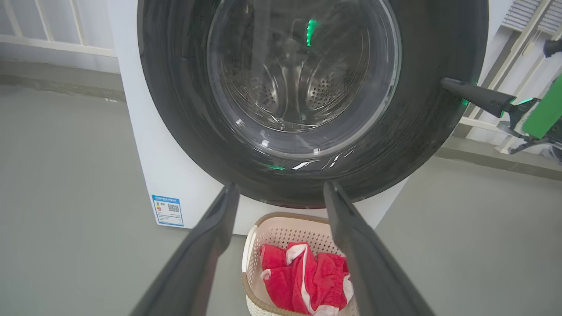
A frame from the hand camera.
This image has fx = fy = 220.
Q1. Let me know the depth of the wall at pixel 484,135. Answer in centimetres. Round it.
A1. Estimated at 161 cm.

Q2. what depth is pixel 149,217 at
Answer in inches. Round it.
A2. That's 26 in.

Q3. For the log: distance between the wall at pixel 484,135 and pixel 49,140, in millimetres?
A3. Estimated: 2680 mm.

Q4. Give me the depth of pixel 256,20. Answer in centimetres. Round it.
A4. Roughly 35 cm from the viewpoint.

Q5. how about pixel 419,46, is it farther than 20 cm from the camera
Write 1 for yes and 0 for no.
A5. 1

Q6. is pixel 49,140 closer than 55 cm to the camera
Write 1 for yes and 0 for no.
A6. 0

